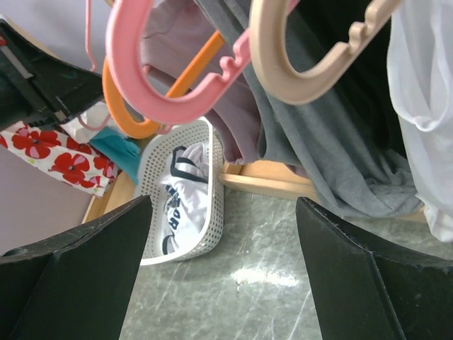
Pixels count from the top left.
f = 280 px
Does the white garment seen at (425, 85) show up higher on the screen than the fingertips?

Yes.

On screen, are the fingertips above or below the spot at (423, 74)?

In the photo, the fingertips are below the spot at (423, 74).

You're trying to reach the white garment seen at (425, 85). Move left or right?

From what I can see, right.

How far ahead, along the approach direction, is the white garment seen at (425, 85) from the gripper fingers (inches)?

Roughly 4.2 inches.

